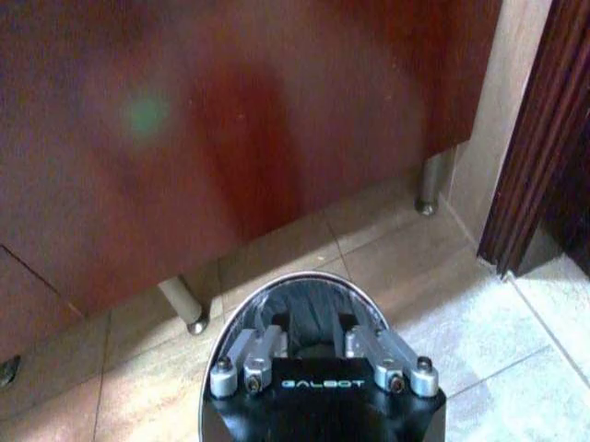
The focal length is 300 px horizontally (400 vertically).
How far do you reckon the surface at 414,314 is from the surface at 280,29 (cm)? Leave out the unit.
48.8
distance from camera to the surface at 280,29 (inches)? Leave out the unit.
15.1
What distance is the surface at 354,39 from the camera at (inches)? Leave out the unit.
16.5
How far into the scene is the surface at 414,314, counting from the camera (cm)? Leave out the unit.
62.8
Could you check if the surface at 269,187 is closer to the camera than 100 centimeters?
yes
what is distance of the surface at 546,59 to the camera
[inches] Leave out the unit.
17.2
